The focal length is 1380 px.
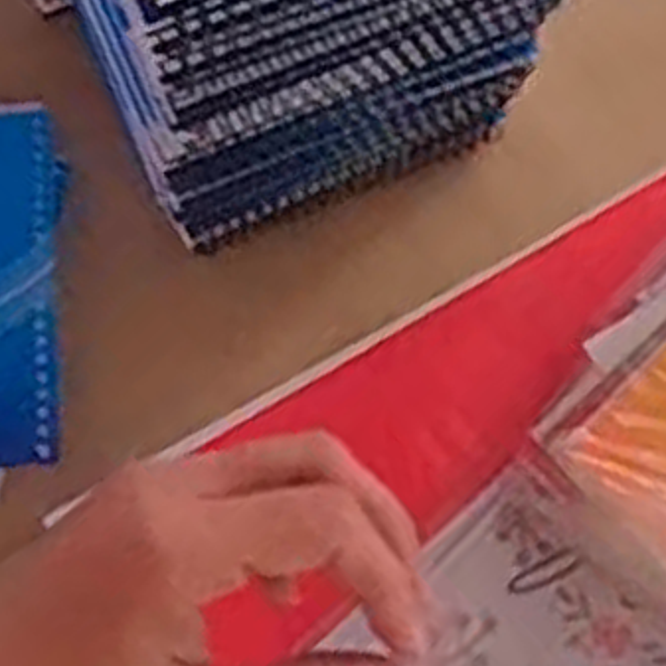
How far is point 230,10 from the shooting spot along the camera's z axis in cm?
32.1

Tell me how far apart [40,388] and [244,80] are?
170 mm

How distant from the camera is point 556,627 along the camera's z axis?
478 mm

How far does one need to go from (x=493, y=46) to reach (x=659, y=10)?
6.42 inches

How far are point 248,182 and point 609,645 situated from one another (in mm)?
194

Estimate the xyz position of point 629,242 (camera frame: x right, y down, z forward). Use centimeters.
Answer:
(11.1, -3.5, 52.6)

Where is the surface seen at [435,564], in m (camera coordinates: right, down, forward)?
(0.034, 0.077, 0.484)

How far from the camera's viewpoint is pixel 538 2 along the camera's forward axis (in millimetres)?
403

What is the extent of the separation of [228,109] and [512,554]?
0.190 metres

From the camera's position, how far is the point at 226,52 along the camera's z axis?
346 mm

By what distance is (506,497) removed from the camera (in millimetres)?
488

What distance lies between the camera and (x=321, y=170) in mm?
482

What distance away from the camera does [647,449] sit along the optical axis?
45.7cm

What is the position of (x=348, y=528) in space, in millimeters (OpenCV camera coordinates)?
(3, 44, 326)

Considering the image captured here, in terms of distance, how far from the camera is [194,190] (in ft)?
1.452

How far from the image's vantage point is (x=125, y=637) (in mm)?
318
